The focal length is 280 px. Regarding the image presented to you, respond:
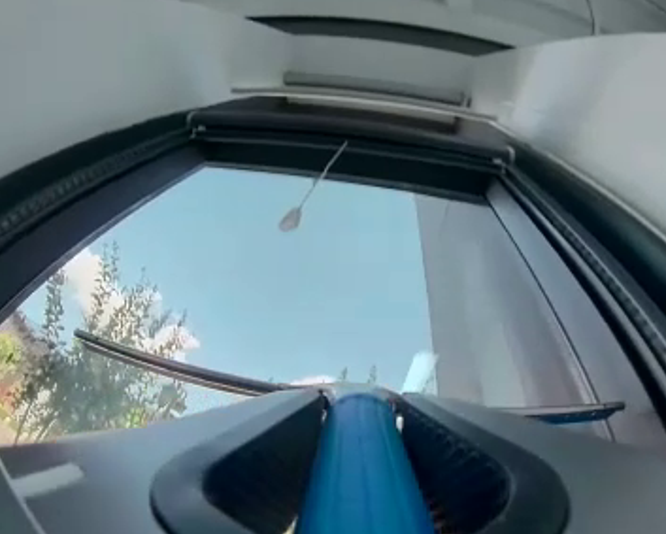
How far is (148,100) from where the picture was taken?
1.495 ft

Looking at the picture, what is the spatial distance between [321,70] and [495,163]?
90.9 cm

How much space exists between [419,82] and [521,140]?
687 millimetres

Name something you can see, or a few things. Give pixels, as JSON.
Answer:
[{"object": "blade", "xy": [191, 370]}, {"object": "blue handle", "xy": [349, 499]}]

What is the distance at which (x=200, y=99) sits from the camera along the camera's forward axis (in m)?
0.603

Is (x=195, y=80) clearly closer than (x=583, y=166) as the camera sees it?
No

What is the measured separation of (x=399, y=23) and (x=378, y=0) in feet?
0.434

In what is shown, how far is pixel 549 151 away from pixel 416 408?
1.842 ft

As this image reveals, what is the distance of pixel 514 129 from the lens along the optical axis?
0.568m

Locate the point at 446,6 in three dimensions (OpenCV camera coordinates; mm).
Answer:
(445, -1093, 865)

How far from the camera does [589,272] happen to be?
229mm

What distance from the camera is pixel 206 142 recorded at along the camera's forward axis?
0.573m

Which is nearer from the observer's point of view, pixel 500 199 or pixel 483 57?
pixel 500 199

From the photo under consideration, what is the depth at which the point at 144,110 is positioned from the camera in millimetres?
454

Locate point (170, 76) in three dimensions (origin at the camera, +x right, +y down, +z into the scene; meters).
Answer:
(-0.347, -0.388, 0.489)

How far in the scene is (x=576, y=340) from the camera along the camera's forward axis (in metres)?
0.229

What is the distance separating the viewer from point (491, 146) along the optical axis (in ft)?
1.594

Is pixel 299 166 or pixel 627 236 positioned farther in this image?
pixel 299 166
